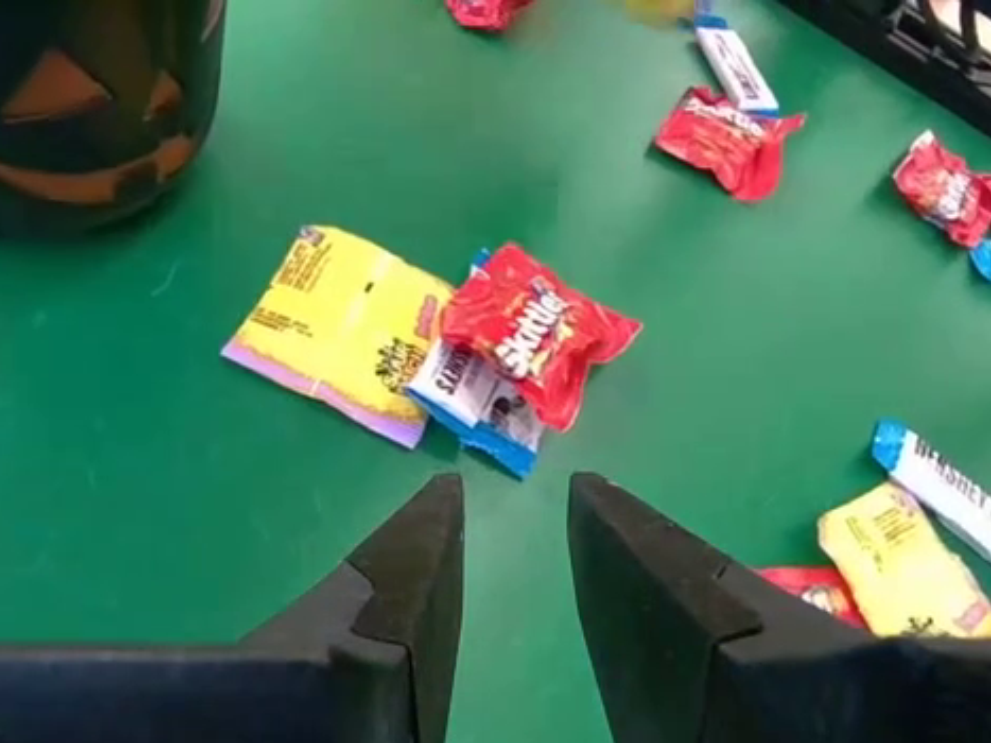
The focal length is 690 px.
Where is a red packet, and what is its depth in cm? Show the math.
Pixel: (722, 139)
Edge pixels: (670, 114), (779, 161)
Apparent size = sqrt((779 - 670)^2 + (161 - 114)^2) = 119 px
True size: about 6.9 cm
Depth = focal length * true size / apparent size = 690 * 6.9 / 119 = 40.0 cm
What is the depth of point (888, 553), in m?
0.30
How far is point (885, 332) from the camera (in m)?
0.38
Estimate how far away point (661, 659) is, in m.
0.07
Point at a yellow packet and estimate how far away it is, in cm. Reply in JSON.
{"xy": [336, 336], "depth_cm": 27.6}
